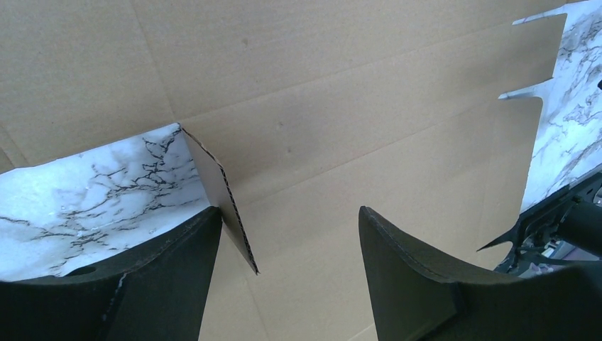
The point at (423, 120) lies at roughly 230 millimetres from the camera.
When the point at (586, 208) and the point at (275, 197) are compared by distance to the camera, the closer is the point at (275, 197).
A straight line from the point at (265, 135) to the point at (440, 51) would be 138 millimetres long.
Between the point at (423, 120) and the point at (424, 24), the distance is 66 millimetres.
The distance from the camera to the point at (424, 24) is 196 millimetres.
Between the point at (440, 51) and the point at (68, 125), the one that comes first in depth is the point at (68, 125).
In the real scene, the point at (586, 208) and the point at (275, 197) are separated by 458 millimetres, point to point.
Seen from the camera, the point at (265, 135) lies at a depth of 172 millimetres.
